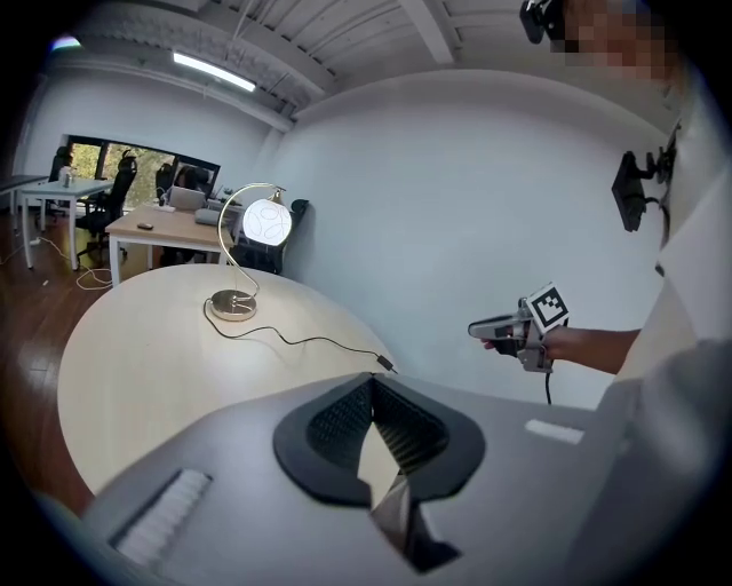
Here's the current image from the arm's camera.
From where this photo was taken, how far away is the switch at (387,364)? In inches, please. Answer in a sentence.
The switch at (387,364) has a depth from the camera of 22.1 in.
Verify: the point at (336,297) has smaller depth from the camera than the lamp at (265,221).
no
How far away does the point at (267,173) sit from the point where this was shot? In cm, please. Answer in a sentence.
Along the camera's viewing axis, the point at (267,173) is 242.3 cm out.
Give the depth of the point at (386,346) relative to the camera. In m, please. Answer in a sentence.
In this image, the depth of the point at (386,346) is roughly 1.080 m.
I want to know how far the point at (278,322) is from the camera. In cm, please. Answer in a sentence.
From the lens, the point at (278,322) is about 53.0 cm away.
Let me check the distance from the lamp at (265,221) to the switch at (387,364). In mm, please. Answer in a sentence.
The lamp at (265,221) and the switch at (387,364) sit about 561 mm from each other.
